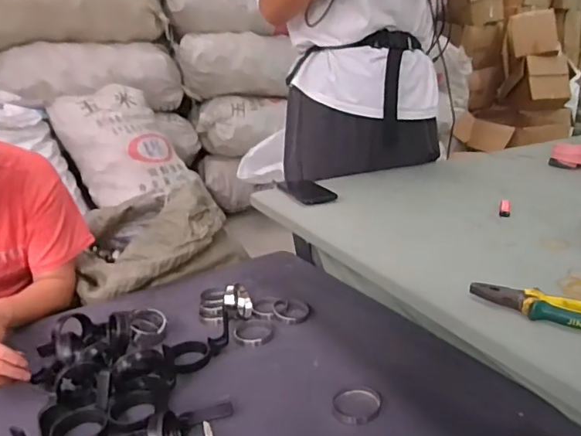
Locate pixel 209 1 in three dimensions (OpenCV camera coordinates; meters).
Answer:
(-0.349, -0.987, 2.525)

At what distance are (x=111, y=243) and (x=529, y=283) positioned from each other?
105.4 centimetres

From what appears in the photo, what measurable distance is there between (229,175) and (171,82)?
0.512 metres

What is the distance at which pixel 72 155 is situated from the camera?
7.382 ft

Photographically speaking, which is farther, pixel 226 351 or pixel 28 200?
pixel 28 200

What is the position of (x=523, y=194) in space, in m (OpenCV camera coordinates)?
(0.498, -0.049, 0.996)

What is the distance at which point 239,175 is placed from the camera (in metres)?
2.596

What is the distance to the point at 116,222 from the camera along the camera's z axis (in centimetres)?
133.7

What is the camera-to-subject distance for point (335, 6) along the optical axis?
1039 mm

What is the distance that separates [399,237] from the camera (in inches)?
31.21

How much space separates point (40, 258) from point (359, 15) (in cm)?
80.6

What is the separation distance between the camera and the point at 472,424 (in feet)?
1.970

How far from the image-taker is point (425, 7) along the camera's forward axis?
1.054 m

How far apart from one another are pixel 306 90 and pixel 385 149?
215 mm

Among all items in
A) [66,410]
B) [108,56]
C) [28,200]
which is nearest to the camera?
[66,410]

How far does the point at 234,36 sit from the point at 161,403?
2302mm

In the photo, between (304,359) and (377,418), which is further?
(304,359)

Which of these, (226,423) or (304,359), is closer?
(226,423)

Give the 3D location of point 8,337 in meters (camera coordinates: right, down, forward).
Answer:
(-0.501, 0.223, 0.937)

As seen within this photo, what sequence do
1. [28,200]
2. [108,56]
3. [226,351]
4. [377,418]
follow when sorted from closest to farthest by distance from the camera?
[377,418]
[226,351]
[28,200]
[108,56]

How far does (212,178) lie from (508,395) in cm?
220.5

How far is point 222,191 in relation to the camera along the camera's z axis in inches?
105.21

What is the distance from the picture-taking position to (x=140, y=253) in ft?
3.670
